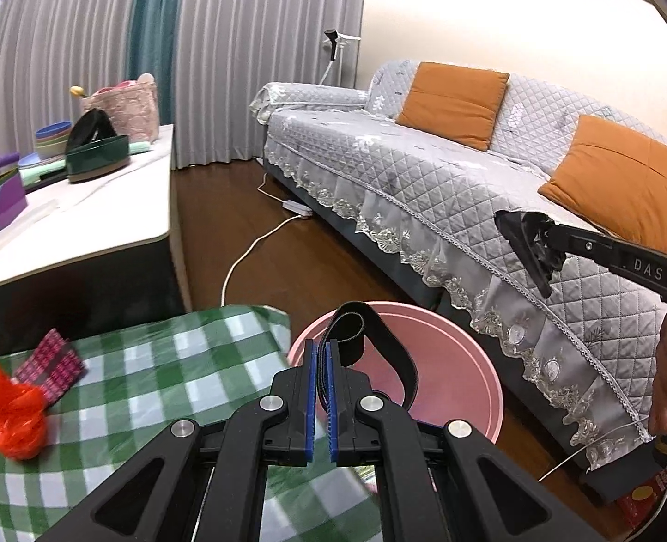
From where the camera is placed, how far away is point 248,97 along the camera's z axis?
1.694 metres

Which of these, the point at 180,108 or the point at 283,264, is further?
the point at 180,108

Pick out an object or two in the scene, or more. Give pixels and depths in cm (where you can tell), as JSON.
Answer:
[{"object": "orange plastic bag", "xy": [10, 410]}, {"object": "green checked cloth", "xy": [160, 368], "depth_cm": 21.4}, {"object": "pink patterned packet", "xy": [52, 368]}, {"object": "pink trash bin", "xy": [484, 377], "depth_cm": 29.9}, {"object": "black elastic strap", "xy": [368, 336]}]

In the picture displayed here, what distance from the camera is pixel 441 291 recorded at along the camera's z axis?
66.9 cm

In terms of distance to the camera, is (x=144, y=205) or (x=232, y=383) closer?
(x=232, y=383)

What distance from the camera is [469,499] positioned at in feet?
0.127

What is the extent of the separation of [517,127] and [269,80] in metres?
1.662

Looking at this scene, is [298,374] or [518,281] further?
[518,281]

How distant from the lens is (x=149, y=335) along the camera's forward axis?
0.780ft

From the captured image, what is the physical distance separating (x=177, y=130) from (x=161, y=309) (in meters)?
1.903

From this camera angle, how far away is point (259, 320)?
0.924ft

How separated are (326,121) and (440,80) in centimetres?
61.0

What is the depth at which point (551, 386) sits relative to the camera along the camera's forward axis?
0.382 m

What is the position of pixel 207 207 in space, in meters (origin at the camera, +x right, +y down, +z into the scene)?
(-0.595, -0.306, 1.235)

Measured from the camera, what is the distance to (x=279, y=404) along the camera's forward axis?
7.0 cm

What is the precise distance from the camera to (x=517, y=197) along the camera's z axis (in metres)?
0.442

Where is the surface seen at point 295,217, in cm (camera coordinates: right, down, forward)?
(-16.1, -22.9, 120.3)

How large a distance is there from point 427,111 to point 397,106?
35.4cm
